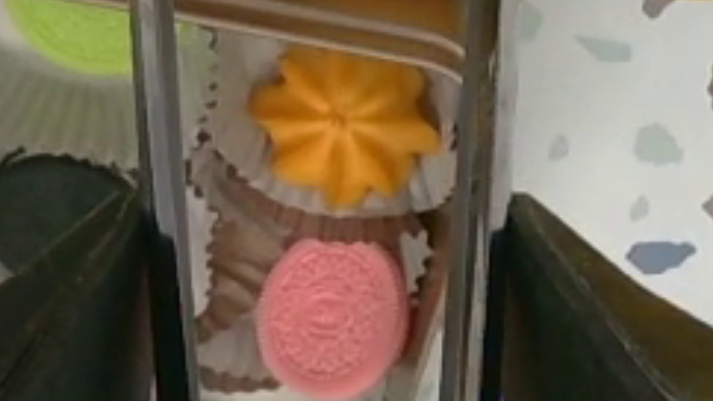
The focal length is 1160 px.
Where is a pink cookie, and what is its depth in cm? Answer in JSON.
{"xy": [334, 305], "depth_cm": 29.7}
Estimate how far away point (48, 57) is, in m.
0.282
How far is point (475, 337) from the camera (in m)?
0.133
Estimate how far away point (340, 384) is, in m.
0.296
